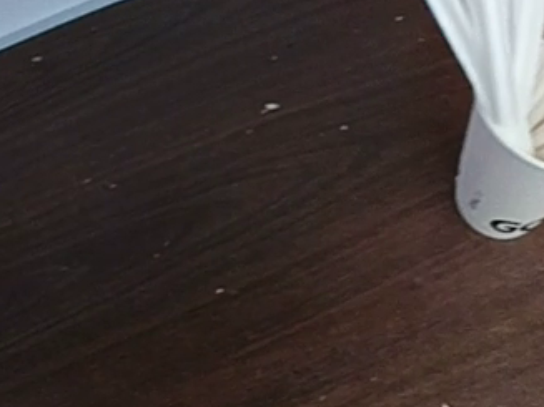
(1) How far back from the lens is the spot at pixel <57, 181>?
Solution: Approximately 15.3 in
(2) How far off is the spot at pixel <371, 173> from whoever took this picture?
Solution: Approximately 14.7 in
(3) Give the depth of the spot at pixel <7, 44> relative to the camera.
Solution: Approximately 18.2 in
(4) what is distance of the spot at pixel <313, 220> to the camera
Solution: Approximately 14.2 in
